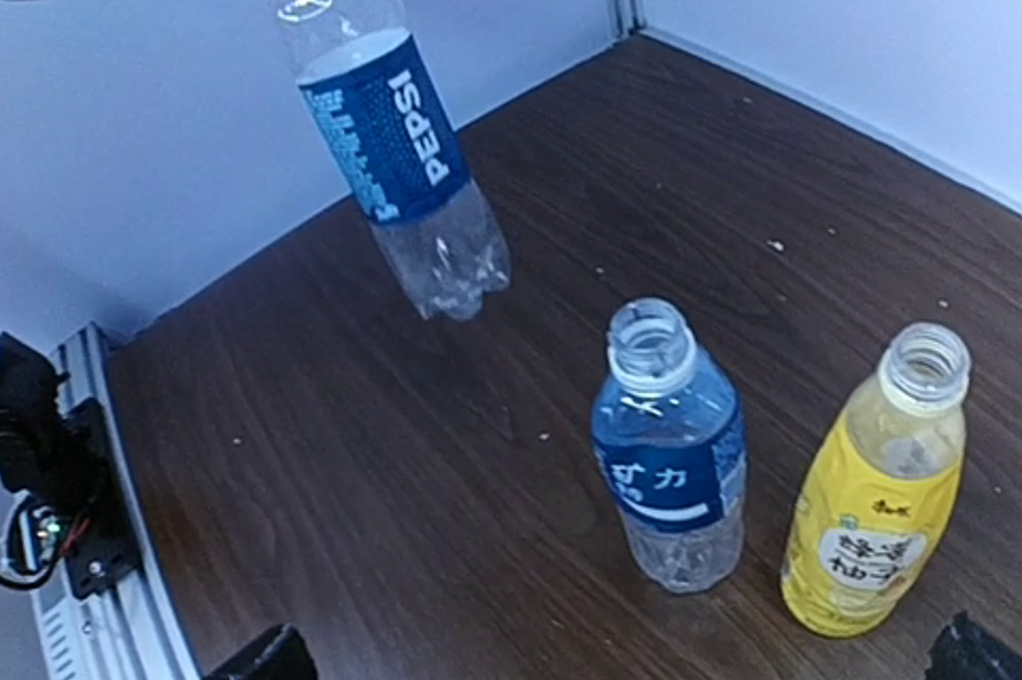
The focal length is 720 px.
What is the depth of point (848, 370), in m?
0.472
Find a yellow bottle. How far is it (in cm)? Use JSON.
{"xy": [878, 500], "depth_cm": 24.7}
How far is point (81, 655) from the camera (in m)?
0.375
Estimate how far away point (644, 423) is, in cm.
26.6
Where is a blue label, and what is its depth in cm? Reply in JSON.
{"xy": [381, 120], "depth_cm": 29.8}
